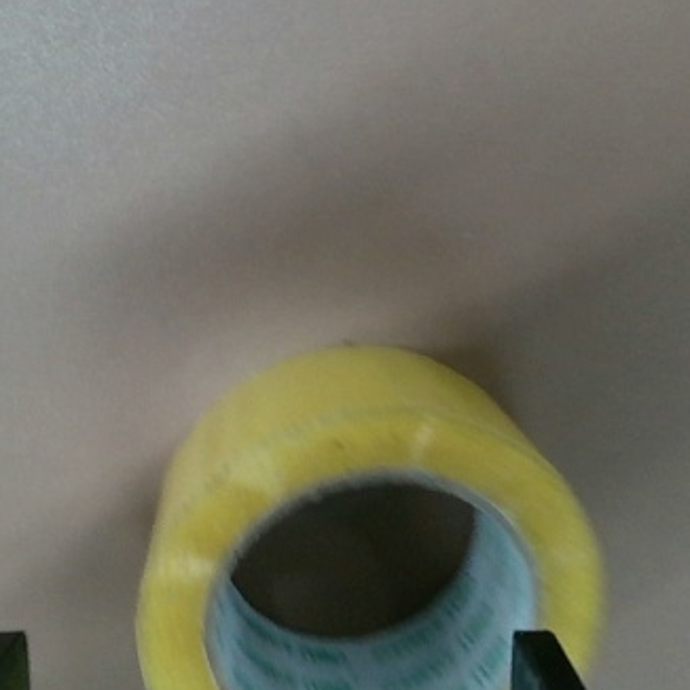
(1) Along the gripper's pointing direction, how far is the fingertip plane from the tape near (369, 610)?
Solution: The tape near (369, 610) is 0.079m ahead.
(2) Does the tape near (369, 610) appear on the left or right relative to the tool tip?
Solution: I'm going with right.
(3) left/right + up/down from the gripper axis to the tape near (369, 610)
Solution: Move the gripper 0.024m right and 0.026m down.
